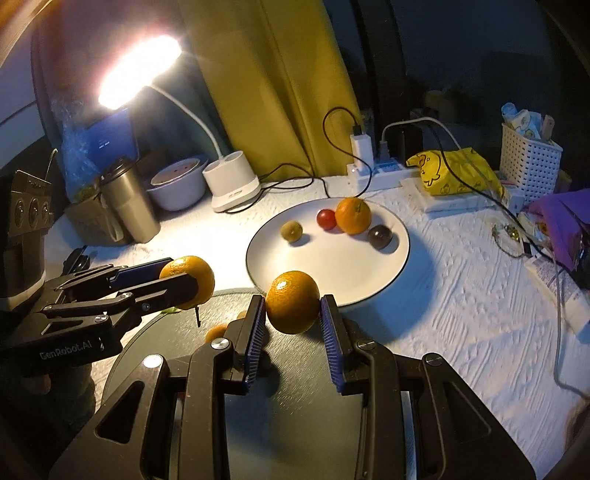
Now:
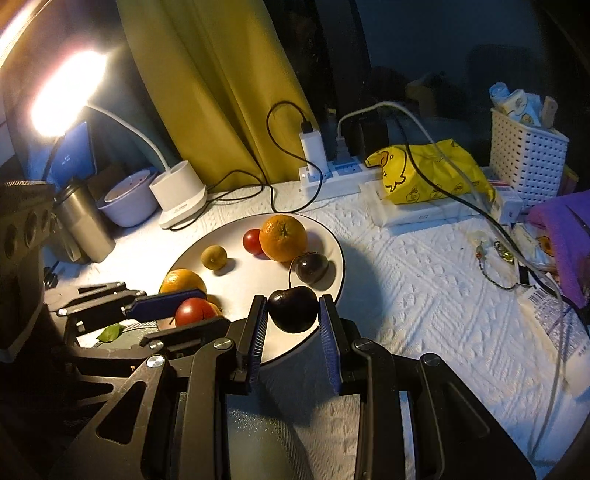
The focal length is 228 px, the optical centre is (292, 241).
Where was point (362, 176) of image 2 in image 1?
[402, 173]
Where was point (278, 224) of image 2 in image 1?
[354, 203]
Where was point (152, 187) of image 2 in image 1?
[206, 172]
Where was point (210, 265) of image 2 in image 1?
[289, 236]
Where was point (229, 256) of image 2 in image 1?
[303, 231]
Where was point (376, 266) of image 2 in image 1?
[423, 239]
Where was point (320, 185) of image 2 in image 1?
[370, 178]
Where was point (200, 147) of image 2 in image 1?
[256, 139]
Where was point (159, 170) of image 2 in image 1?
[211, 158]
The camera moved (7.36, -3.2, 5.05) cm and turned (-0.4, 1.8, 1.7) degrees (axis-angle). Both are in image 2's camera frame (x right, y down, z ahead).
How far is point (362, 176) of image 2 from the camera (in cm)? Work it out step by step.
In image 1: (402, 173)
Lens distortion: too large to triangulate
Estimated depth ~ 28.3 cm
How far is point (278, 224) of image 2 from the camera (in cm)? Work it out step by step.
In image 1: (354, 203)
Lens distortion: small
Without the rotation = (354, 203) rotated by (0.4, -1.8, -1.7) degrees = (345, 200)
Shift in x = 345 - 278 = 67 px
Pixels from centre = 345 - 292 = 53 px
Depth = (focal length * move right - pixels from centre * move ahead) / shift = (228 * 7.36 - 53 * 5.05) / 67 = (1678.08 - 267.65) / 67 = 1410.43 / 67 = 21.1 cm
